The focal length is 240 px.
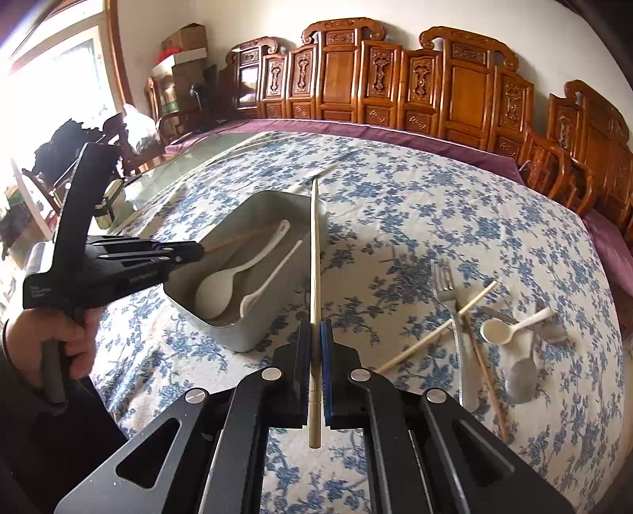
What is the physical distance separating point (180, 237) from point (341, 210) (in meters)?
0.279

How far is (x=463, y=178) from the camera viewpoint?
1.480ft

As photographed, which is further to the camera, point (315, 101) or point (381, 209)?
point (315, 101)

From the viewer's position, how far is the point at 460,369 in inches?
7.67

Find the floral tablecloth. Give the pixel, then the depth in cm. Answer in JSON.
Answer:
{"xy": [435, 221], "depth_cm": 34.9}

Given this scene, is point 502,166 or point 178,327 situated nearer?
point 178,327

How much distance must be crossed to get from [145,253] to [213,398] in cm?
14.2

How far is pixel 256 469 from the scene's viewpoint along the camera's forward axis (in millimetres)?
42

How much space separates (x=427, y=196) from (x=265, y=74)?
1536 mm

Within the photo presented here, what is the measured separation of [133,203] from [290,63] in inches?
51.31

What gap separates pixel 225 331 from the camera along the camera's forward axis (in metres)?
0.196

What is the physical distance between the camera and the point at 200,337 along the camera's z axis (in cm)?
24.6

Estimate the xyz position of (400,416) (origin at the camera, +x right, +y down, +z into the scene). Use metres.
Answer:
(0.024, 0.043, 0.057)

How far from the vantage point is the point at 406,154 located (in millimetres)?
536

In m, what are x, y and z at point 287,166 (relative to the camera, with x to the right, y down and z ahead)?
(-0.064, -0.229, 0.521)

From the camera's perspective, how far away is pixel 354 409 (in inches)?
2.63

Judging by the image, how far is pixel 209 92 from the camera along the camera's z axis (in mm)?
1383

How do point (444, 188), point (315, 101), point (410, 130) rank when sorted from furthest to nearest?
point (315, 101) > point (410, 130) > point (444, 188)
